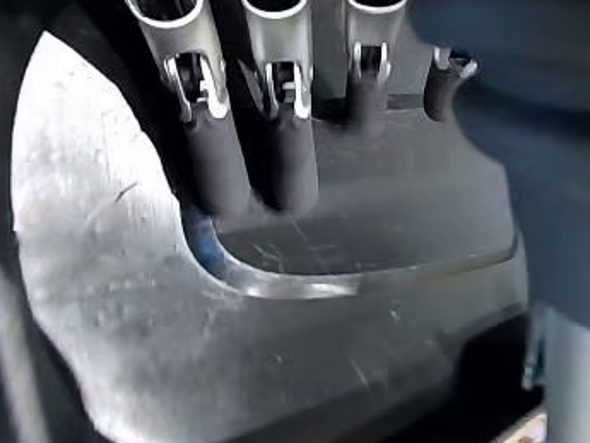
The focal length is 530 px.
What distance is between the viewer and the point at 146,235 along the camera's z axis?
0.131m

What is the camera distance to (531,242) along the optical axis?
0.067m

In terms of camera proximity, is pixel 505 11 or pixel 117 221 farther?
pixel 117 221

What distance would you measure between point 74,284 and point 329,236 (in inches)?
3.16

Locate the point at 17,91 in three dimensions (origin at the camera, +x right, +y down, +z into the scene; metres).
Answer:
(-0.056, -0.026, 0.111)

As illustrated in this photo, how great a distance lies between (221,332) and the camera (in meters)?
0.142

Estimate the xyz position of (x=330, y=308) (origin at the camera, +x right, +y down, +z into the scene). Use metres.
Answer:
(0.012, 0.028, 0.169)

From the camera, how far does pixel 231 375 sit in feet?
0.466

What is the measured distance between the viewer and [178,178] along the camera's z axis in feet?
0.448

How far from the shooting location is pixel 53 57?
0.116 m

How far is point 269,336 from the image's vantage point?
0.499 feet

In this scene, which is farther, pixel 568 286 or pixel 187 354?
pixel 187 354

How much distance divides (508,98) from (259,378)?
0.110 meters

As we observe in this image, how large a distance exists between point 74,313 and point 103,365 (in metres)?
0.013

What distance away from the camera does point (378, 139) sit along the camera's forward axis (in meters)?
0.186

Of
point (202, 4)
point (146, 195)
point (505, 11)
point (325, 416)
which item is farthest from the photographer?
point (325, 416)

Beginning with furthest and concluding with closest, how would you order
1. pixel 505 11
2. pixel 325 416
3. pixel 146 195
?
pixel 325 416, pixel 146 195, pixel 505 11

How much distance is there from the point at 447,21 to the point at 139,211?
3.49 inches

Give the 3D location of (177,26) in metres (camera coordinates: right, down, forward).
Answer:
(-0.023, -0.039, 0.108)

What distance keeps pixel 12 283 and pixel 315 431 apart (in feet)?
0.299

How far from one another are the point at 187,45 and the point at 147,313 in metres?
0.062

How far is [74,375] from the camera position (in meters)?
0.118

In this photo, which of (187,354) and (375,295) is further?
(375,295)
